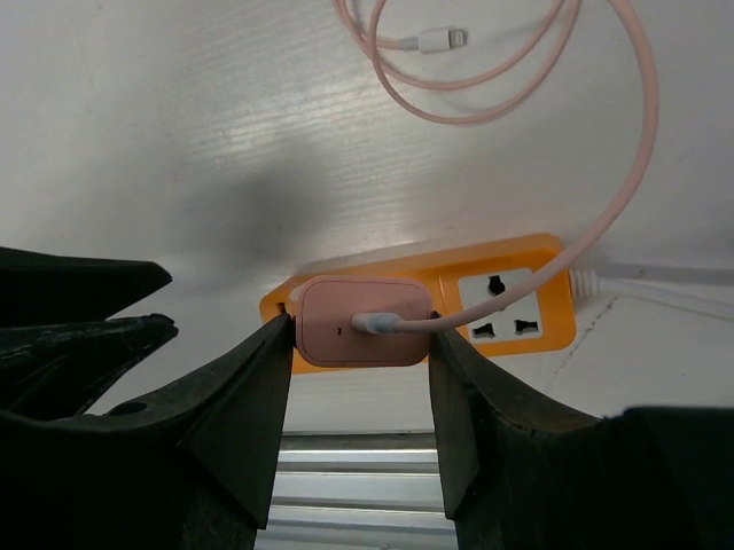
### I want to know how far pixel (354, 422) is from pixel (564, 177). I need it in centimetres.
19.1 centimetres

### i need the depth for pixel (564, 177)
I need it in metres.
0.212 metres

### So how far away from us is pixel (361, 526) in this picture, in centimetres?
31.1 centimetres

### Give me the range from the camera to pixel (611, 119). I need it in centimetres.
20.0 centimetres

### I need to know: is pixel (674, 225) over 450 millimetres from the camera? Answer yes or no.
No

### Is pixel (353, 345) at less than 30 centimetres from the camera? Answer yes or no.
Yes

